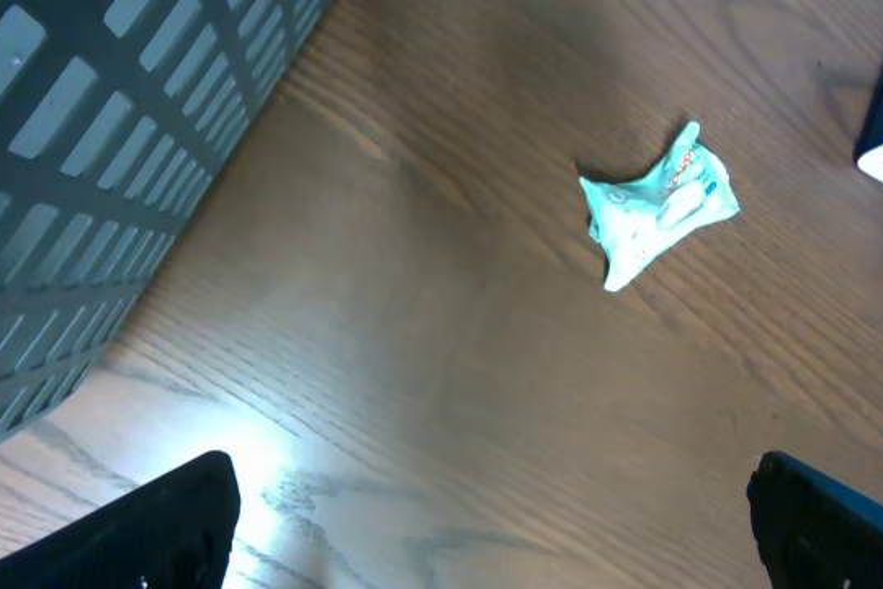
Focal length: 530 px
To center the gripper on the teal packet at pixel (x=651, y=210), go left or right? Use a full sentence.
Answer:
The teal packet at pixel (x=651, y=210) lies to the gripper's right.
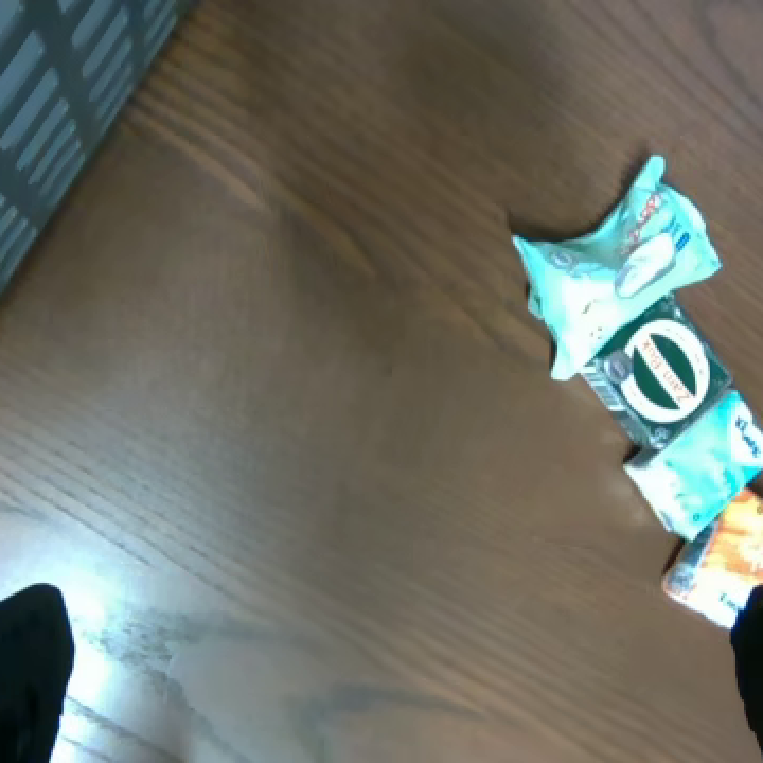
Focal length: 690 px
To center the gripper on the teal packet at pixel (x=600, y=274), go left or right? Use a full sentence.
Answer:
The teal packet at pixel (x=600, y=274) lies to the gripper's right.
